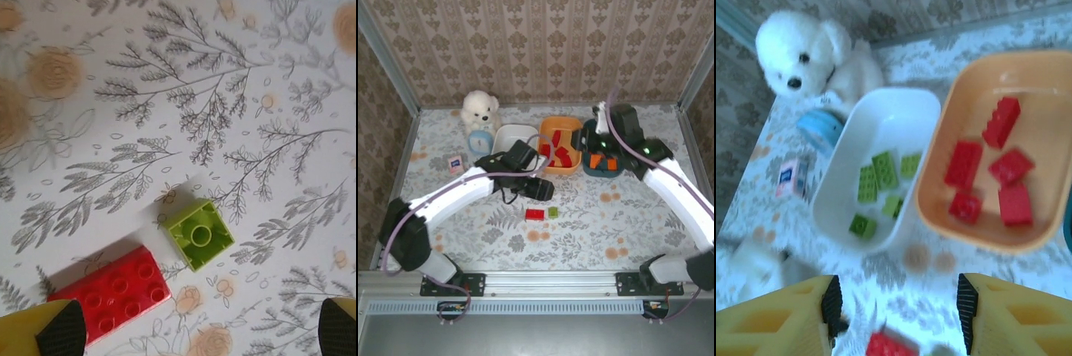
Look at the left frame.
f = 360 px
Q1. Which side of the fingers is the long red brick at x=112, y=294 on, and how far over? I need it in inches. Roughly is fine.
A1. left: 2

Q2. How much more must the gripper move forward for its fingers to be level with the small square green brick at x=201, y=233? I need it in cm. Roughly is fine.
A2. 11

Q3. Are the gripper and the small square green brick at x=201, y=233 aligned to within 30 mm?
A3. no

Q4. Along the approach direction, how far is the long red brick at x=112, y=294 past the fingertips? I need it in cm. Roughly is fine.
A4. 8

